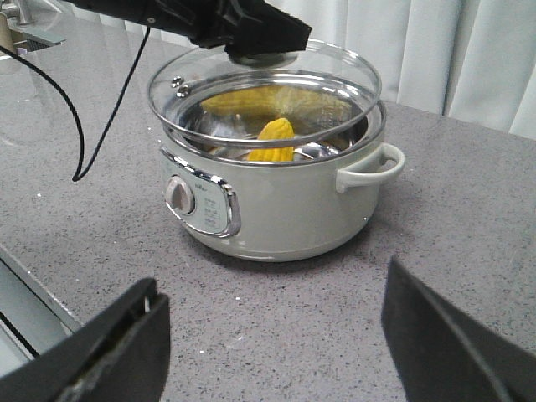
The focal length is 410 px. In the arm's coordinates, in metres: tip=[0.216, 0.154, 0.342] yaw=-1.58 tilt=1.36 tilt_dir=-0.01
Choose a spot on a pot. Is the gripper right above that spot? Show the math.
Pot: at (289, 209)
Spot straight below the gripper: below the image
Gap right in the image: about 0.015 m
Gap up in the image: about 0.225 m
Image right, in the arm's axes = (cos(yaw), sin(yaw)) = (cos(-1.58), sin(-1.58)) = (-0.009, -1.000)
Image up, in the arm's axes = (-sin(yaw), cos(yaw)) = (1.000, -0.009)
Move = gap right * image right + gap up * image up = 0.015 * (-0.009, -1.000) + 0.225 * (1.000, -0.009) = (0.225, -0.017) m
Goal = tip + move = (0.216, 0.154) + (0.225, -0.017) = (0.441, 0.137) m
Distance to move = sqrt(0.225^2 + (-0.017)^2) = 0.226 m
Lined up (within 0.02 m)? 0.226 >= 0.02, so no
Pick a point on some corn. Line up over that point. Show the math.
Corn: at (278, 129)
Spot straight below the gripper: below the image
Gap right in the image: about 0.008 m
Gap up in the image: about 0.338 m
Image right, in the arm's axes = (cos(yaw), sin(yaw)) = (cos(-1.58), sin(-1.58)) = (-0.009, -1.000)
Image up, in the arm's axes = (-sin(yaw), cos(yaw)) = (1.000, -0.009)
Move = gap right * image right + gap up * image up = 0.008 * (-0.009, -1.000) + 0.338 * (1.000, -0.009) = (0.338, -0.011) m
Goal = tip + move = (0.216, 0.154) + (0.338, -0.011) = (0.554, 0.143) m
Distance to move = sqrt(0.338^2 + (-0.011)^2) = 0.338 m
Lined up to begin with (within 0.02 m)? 0.338 >= 0.02, so no
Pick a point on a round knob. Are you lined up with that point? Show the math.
Round knob: at (179, 196)
Spot straight below the gripper: below the image
Gap right in the image: about -0.091 m
Gap up in the image: about 0.256 m
Image right, in the arm's axes = (cos(yaw), sin(yaw)) = (cos(-1.58), sin(-1.58)) = (-0.009, -1.000)
Image up, in the arm's axes = (-sin(yaw), cos(yaw)) = (1.000, -0.009)
Move = gap right * image right + gap up * image up = -0.091 * (-0.009, -1.000) + 0.256 * (1.000, -0.009) = (0.257, 0.089) m
Goal = tip + move = (0.216, 0.154) + (0.257, 0.089) = (0.473, 0.243) m
Distance to move = sqrt(0.257^2 + 0.089^2) = 0.272 m
Lined up (within 0.02 m)? 0.272 >= 0.02, so no
